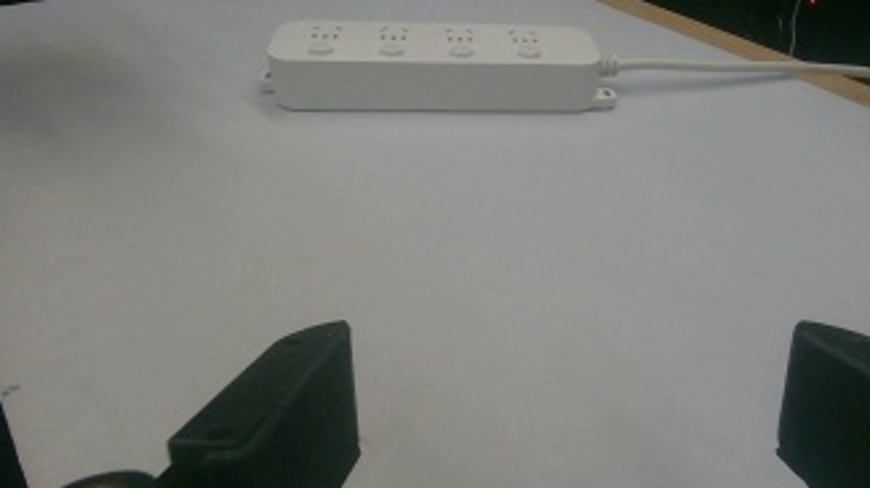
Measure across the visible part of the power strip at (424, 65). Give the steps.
Real span ≈ 19.5 cm
Endpoints: (270, 63), (598, 69)
Span in the image = √((598 − 270)² + (69 − 63)²) = 328 px
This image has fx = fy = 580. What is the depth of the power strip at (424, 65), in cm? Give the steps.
Depth = focal length × real span ÷ span in the image = 580 × 19.5 ÷ 328 = 34.5 cm
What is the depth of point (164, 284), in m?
0.238
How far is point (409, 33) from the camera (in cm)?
37.3
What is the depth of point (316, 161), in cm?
31.3
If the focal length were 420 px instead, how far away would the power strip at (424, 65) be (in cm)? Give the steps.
Depth = focal length × real span ÷ span in the image = 420 × 19.5 ÷ 328 = 25.0 cm
